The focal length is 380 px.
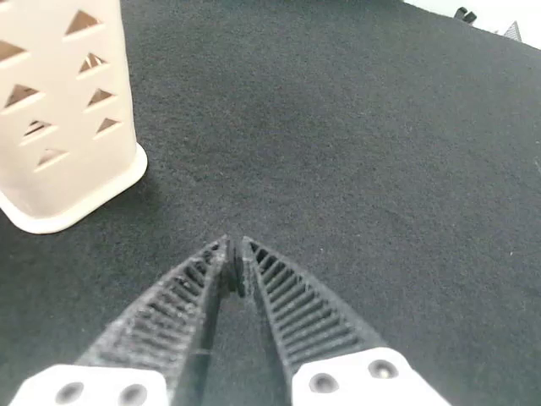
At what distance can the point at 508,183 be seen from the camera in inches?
10.30

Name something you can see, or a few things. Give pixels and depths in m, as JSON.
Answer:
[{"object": "basket", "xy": [67, 127], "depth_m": 0.157}]

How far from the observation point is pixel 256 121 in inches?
9.97

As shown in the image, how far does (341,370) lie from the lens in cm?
8.0

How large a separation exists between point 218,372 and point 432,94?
0.845 ft

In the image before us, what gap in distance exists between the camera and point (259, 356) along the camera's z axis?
0.17 metres

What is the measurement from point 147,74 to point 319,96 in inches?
4.73

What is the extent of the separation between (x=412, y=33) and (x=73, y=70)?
0.31 metres

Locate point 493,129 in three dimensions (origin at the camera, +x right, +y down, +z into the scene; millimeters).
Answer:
(172, -51, 291)

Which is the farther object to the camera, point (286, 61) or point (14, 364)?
point (286, 61)

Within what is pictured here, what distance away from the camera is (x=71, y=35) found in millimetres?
134

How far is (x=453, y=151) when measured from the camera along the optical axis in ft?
0.89

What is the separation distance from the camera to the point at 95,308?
6.72 inches

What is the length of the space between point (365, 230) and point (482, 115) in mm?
160

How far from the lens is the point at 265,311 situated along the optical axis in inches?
4.01

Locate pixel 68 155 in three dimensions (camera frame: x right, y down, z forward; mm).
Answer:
(-85, -18, 167)

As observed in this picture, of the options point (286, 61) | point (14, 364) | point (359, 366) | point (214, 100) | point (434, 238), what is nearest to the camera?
point (359, 366)

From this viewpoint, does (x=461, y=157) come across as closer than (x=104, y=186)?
No
